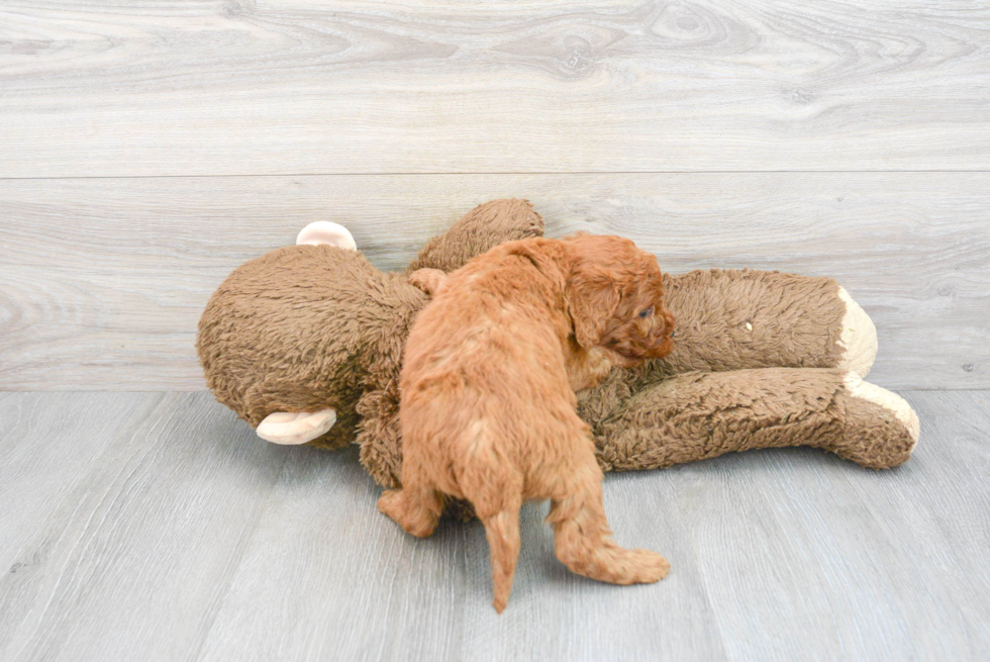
### Which has the larger distance to the camera, pixel (493, 283) or pixel (253, 154)?
Pixel (253, 154)

### Estimate depth: the brown teddy bear.
Approximately 81.1 cm

### In the actual world, pixel (493, 283) is how far from the brown teddy bear near (641, 417)?
Approximately 20.0 cm

### camera to pixel (696, 342) distance pls
Approximately 84.3 cm

### Estimate the real-world distance between pixel (409, 3) and pixel (253, 154).
Approximately 19.4 cm

